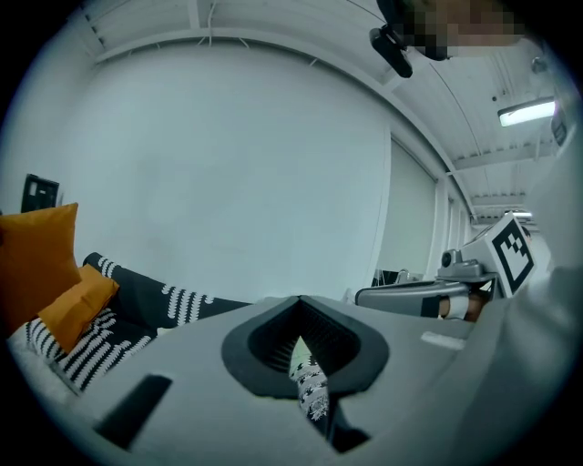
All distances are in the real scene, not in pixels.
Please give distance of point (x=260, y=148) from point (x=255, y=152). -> 1.5 inches.
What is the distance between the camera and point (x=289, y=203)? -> 32.3 inches.
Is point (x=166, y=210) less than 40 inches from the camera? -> Yes.
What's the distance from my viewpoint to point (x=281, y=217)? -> 31.8 inches.
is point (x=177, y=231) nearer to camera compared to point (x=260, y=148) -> Yes.
